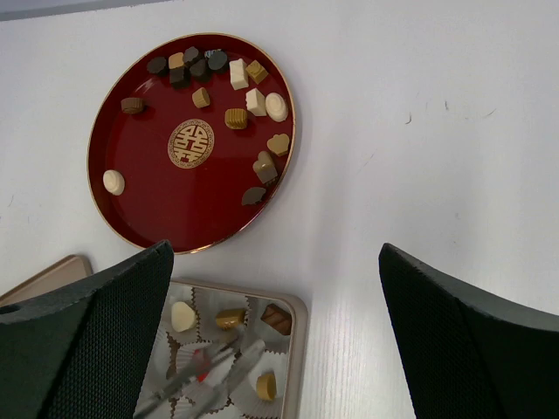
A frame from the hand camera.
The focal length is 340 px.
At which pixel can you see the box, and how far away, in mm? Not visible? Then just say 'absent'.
(x=299, y=349), 354 millimetres

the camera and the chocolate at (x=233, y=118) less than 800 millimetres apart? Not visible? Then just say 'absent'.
yes

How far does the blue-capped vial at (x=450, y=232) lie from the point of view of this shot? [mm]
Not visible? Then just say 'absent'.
absent

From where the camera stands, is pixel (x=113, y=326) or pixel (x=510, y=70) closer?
pixel (x=113, y=326)

